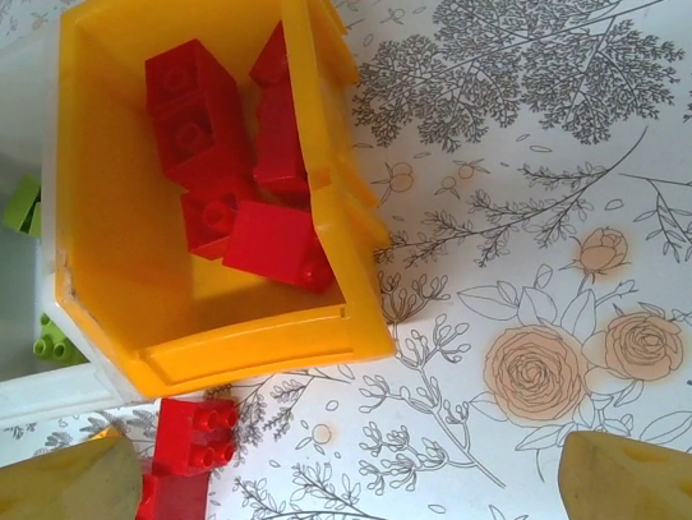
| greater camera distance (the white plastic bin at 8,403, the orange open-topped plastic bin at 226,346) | The white plastic bin |
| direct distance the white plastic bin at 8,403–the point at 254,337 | 14.7 centimeters |
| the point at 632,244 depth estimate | 19.9 centimeters |
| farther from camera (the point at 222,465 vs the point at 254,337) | The point at 222,465 |
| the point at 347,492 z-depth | 21.7 centimeters |
